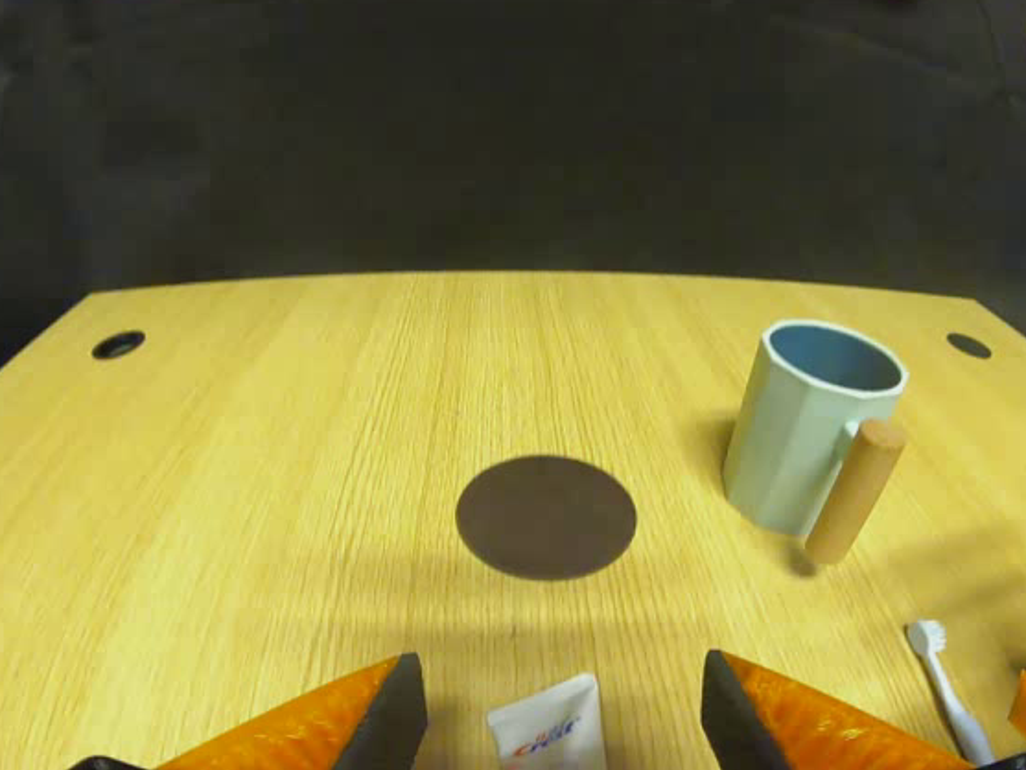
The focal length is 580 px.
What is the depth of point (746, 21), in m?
0.311
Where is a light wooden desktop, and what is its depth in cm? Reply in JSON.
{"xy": [159, 549], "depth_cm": 21.0}
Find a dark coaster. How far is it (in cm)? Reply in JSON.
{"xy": [546, 516], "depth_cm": 25.2}
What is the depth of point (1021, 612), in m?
0.203
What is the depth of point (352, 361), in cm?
34.4
